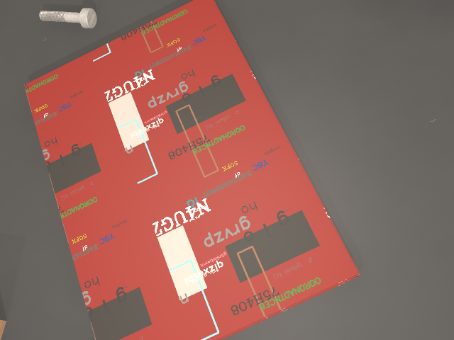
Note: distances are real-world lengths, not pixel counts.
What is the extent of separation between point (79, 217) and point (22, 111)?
0.364 feet

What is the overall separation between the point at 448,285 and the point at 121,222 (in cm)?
19.7

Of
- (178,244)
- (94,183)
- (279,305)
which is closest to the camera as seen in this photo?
(279,305)

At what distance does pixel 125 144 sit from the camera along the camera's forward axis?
0.346 m

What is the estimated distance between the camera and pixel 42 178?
364 mm

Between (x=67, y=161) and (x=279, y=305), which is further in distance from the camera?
(x=67, y=161)

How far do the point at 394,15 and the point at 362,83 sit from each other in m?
0.056

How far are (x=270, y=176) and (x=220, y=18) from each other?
0.128 metres

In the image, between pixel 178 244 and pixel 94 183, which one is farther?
pixel 94 183

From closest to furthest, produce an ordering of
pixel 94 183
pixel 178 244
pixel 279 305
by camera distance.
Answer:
pixel 279 305 → pixel 178 244 → pixel 94 183

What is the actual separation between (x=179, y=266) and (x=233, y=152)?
7.9 centimetres

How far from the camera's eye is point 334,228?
0.971ft

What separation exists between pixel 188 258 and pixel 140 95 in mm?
122

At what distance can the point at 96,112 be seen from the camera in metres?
0.361

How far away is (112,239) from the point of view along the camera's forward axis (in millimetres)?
324

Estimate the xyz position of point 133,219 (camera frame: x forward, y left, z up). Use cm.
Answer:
(32.5, 6.0, -3.1)

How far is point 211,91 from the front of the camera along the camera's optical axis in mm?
347

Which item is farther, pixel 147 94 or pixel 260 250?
pixel 147 94

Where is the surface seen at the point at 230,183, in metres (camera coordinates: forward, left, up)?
(0.319, -0.002, -0.009)

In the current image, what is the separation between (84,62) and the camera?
38.0 cm

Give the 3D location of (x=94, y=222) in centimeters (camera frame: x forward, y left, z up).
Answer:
(33.1, 8.6, -3.4)

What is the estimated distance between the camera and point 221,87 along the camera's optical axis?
1.135 ft

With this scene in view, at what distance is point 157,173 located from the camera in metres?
0.333
